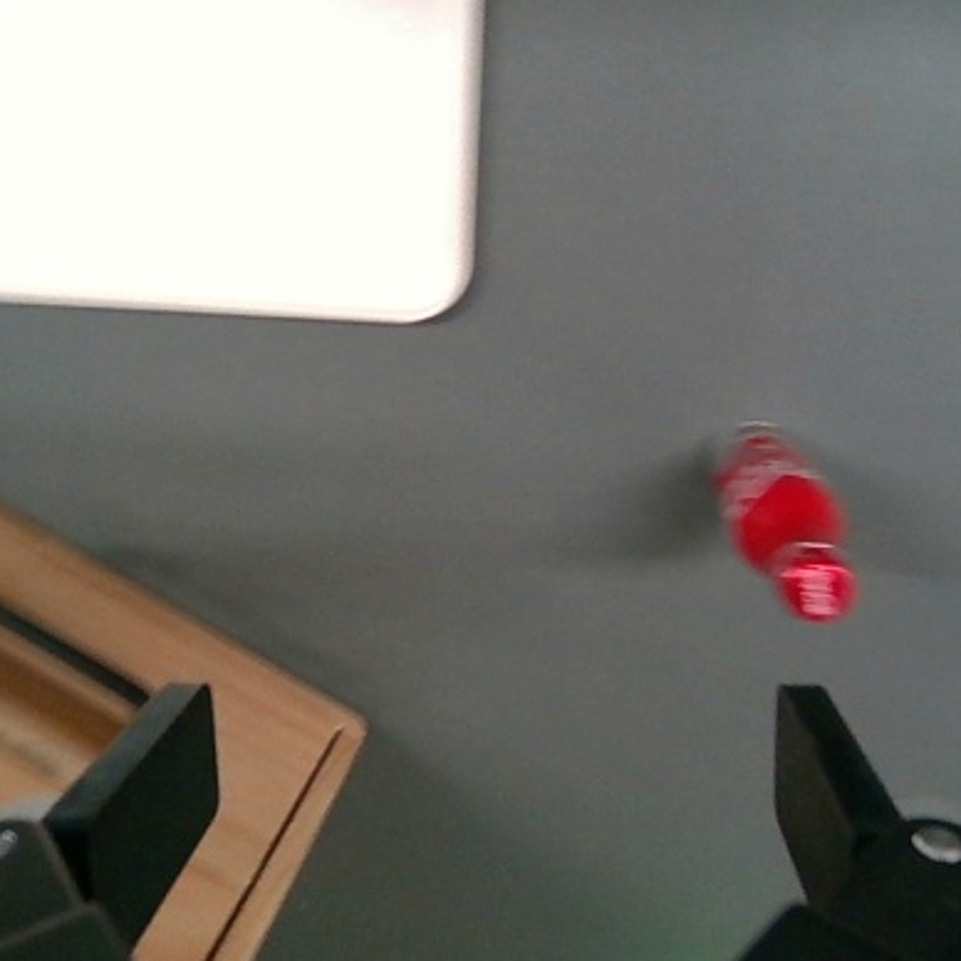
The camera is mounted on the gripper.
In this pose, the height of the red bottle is 194 mm.
